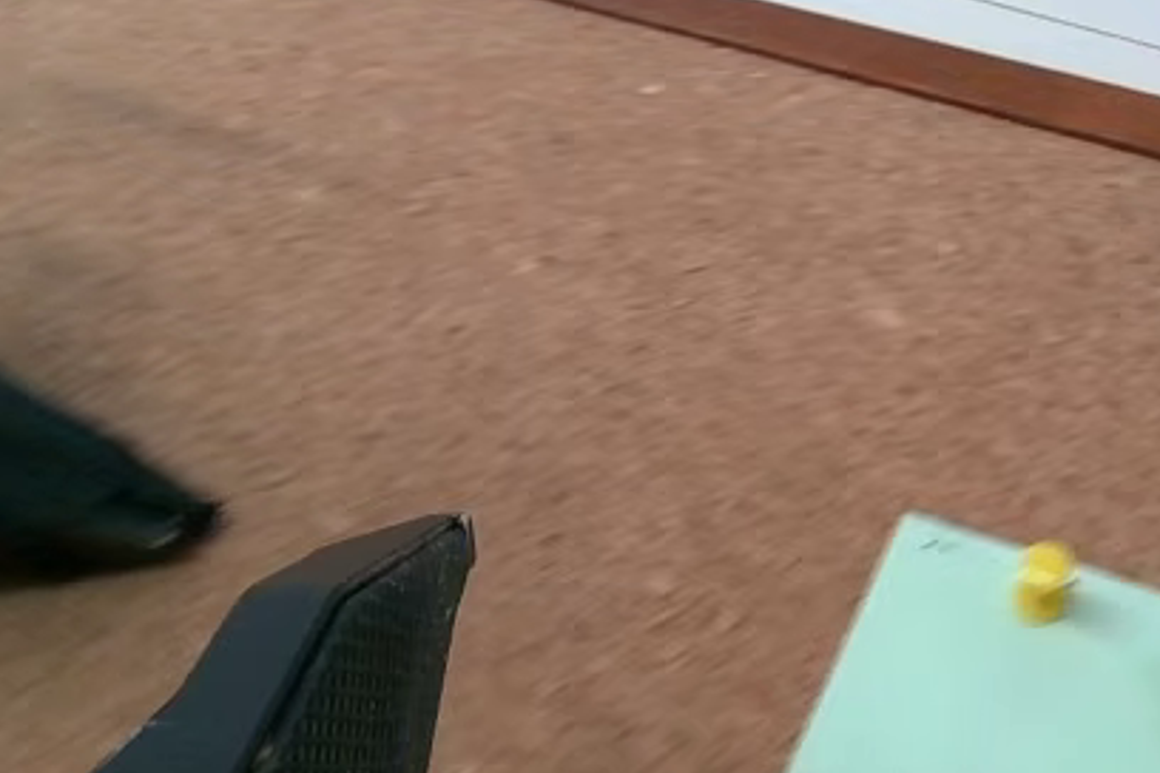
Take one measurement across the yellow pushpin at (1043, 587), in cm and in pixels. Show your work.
Physical span: about 1.1 cm
Opposite edges: (1033, 624), (1056, 545)
Span in pixels = sqrt((1056 - 1033)^2 + (624 - 545)^2) = 82 px
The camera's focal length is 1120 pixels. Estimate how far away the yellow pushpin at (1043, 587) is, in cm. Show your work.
Distance = focal length * physical span / span in pixels = 1120 * 1.1 / 82 = 15.0 cm
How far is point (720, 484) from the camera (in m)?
0.172
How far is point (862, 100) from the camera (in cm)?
23.3
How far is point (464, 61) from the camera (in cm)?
25.1
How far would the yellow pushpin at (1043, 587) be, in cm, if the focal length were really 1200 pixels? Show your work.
Distance = focal length * physical span / span in pixels = 1200 * 1.1 / 82 = 16.1 cm
